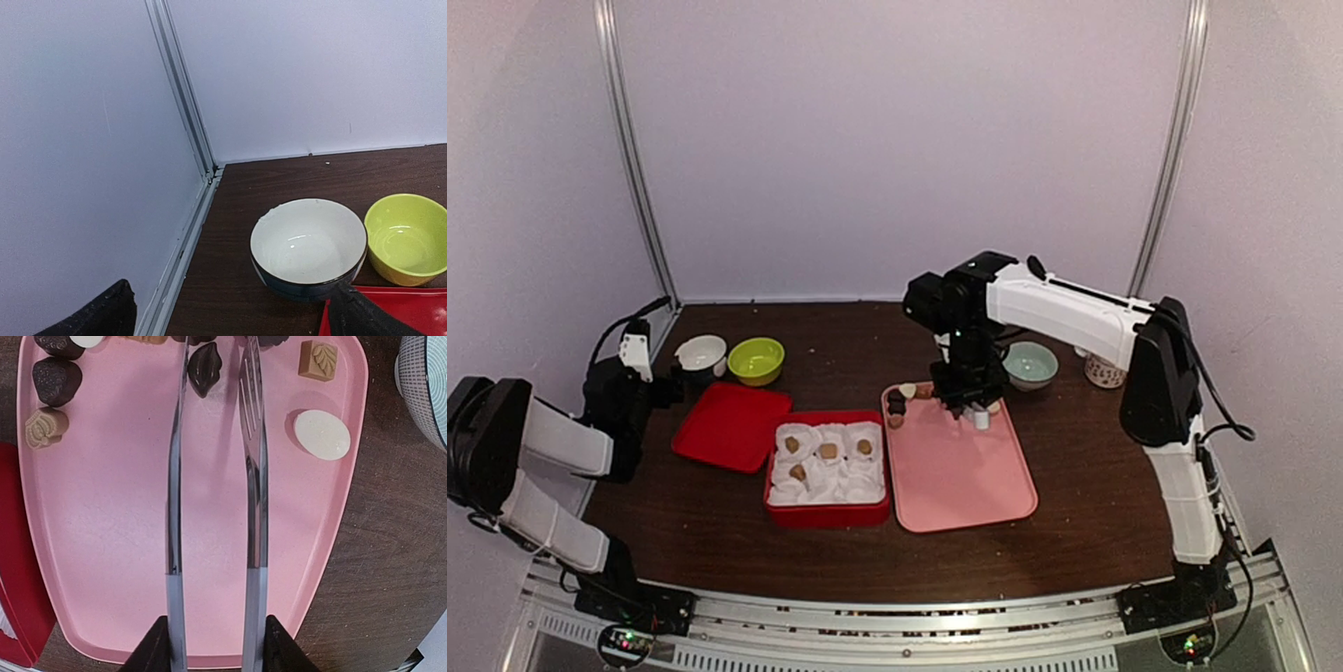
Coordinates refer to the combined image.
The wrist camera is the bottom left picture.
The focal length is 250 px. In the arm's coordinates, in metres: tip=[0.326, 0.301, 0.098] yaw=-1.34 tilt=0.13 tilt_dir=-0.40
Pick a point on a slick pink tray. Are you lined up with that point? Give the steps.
Slick pink tray: pixel (105, 538)
Where the gripper would land: (206, 534)
Gap right in the image ≈ -0.072 m
Gap up in the image ≈ -0.001 m
Image right, in the arm's axes = (cos(yaw), sin(yaw)) = (cos(-1.34), sin(-1.34)) = (0.229, -0.973)
Image up, in the arm's axes = (-sin(yaw), cos(yaw)) = (0.973, 0.229)
Move = gap right × image right + gap up × image up = -0.072 × (0.229, -0.973) + (-0.001) × (0.973, 0.229) = (-0.017, 0.070) m
Target = tip + move = (0.326, 0.301) + (-0.017, 0.070) = (0.309, 0.371) m
Length of the move = √((-0.017)² + 0.070²) = 0.072 m
Lined up (within 0.02 m)? 0.072 ≥ 0.02, so no
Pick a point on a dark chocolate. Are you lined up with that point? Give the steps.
Dark chocolate: pixel (204, 369)
Where the gripper would land: (206, 534)
Gap right in the image ≈ 0.001 m
Gap up in the image ≈ 0.104 m
Image right, in the arm's axes = (cos(yaw), sin(yaw)) = (cos(-1.34), sin(-1.34)) = (0.229, -0.973)
Image up, in the arm's axes = (-sin(yaw), cos(yaw)) = (0.973, 0.229)
Move = gap right × image right + gap up × image up = 0.001 × (0.229, -0.973) + 0.104 × (0.973, 0.229) = (0.101, 0.023) m
Target = tip + move = (0.326, 0.301) + (0.101, 0.023) = (0.427, 0.324) m
Length of the move = √(0.101² + 0.023²) = 0.104 m
Lined up (within 0.02 m)? 0.104 ≥ 0.02, so no
